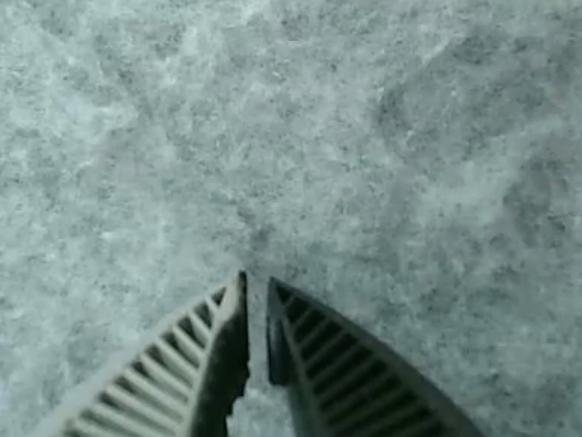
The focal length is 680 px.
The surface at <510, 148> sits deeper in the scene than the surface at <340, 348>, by 3 cm.
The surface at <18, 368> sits 14 cm from the camera.
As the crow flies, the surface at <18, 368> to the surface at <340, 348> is 7 cm.
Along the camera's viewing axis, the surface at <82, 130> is 15 cm out.
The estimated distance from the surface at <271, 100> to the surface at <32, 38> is 6 cm.
